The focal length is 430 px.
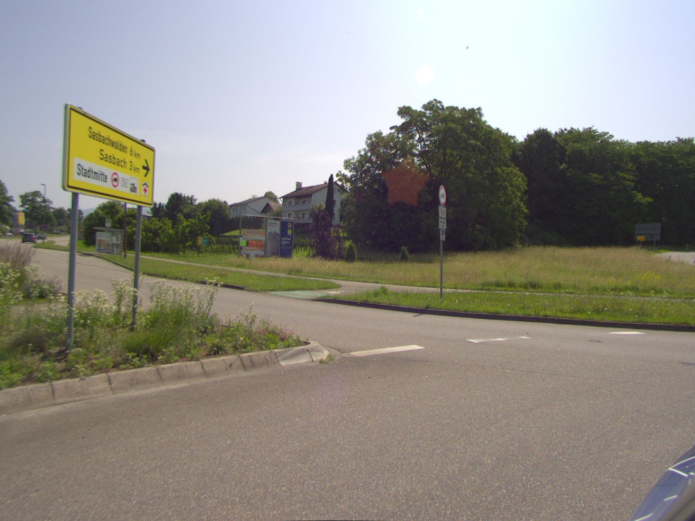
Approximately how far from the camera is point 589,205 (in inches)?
3190

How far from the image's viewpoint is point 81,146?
5271mm

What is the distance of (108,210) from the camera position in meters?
67.4

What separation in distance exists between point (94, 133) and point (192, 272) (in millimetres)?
16599

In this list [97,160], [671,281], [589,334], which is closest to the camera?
[97,160]

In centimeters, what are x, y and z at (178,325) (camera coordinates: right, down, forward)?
(-253, 94, 638)

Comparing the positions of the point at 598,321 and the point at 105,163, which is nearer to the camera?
the point at 105,163

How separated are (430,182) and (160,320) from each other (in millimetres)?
56474

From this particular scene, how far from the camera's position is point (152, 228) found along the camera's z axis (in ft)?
168

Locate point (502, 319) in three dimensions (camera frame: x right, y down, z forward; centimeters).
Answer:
(366, 135, 1031)

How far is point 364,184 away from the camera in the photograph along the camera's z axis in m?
57.1

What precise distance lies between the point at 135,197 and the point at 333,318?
4.68 meters

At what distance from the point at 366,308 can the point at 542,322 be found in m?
4.28

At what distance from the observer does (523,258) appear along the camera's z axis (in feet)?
139

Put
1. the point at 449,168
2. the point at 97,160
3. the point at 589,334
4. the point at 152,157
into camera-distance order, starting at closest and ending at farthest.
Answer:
the point at 97,160 → the point at 152,157 → the point at 589,334 → the point at 449,168

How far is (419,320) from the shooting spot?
9.87 m

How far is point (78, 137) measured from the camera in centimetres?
522

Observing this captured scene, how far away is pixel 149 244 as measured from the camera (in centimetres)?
5026

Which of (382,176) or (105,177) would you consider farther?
(382,176)

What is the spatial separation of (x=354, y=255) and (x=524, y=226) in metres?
35.8

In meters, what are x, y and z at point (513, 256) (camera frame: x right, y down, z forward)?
(15.42, -0.33, 40.49)

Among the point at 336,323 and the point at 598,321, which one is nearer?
the point at 336,323

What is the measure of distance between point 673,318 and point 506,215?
156 ft
